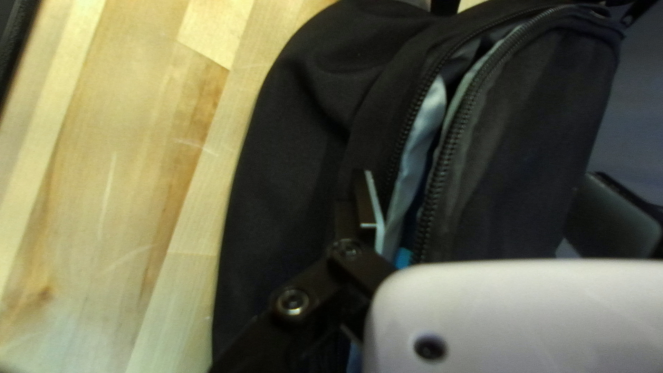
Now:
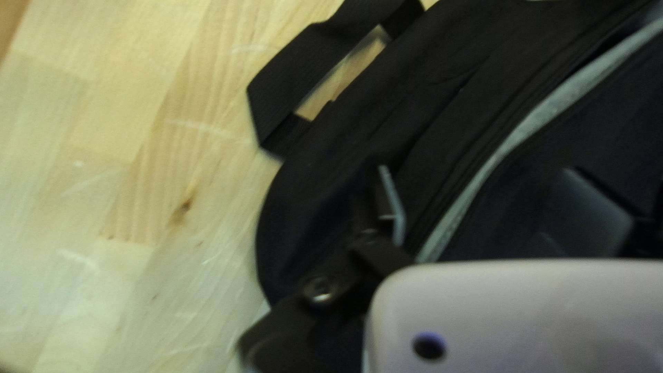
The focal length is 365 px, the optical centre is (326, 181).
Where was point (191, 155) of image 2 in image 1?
hidden
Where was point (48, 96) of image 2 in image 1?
[189, 275]
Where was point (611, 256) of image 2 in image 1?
on the gripper
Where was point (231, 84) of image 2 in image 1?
hidden
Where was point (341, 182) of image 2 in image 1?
hidden
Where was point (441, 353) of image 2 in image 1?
on the gripper
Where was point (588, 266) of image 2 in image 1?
on the gripper
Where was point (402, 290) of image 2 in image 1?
on the gripper
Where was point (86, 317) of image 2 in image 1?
out of view
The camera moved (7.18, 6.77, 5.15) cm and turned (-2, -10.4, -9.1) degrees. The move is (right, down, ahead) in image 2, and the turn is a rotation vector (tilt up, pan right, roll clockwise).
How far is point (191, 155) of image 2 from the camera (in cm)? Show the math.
In image 1: hidden, so can't triangulate
Depth ≈ 18.8 cm
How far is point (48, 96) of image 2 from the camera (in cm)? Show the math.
In image 1: (189, 275)
Lens distortion: small
Without the rotation = (189, 275) rotated by (2, 10.4, 9.1) degrees = (250, 241)
Shift in x = 250 - 48 = 202 px
Pixels from centre = 250 - 326 = -76 px
Depth = (focal length * move right - pixels from centre * move ahead) / shift = (365 * 7.18 - (-76) * 5.15) / 202 = (2620.7 - (-391.4)) / 202 = 3012.1 / 202 = 14.9 cm
